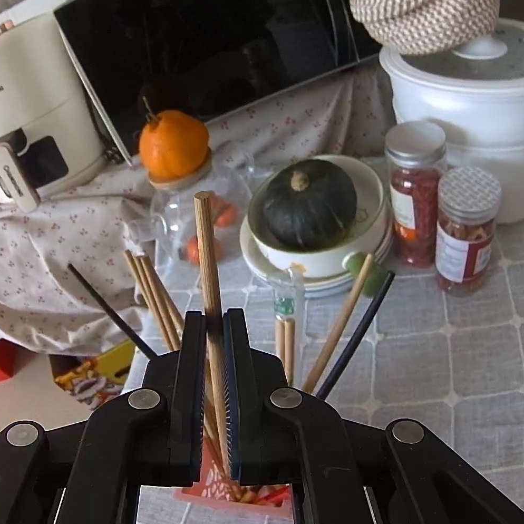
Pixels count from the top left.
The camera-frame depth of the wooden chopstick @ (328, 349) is 0.195 m.
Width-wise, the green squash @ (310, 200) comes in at 0.097 m.
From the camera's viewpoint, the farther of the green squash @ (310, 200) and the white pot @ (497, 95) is the green squash.
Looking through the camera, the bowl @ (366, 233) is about 0.346 m away.
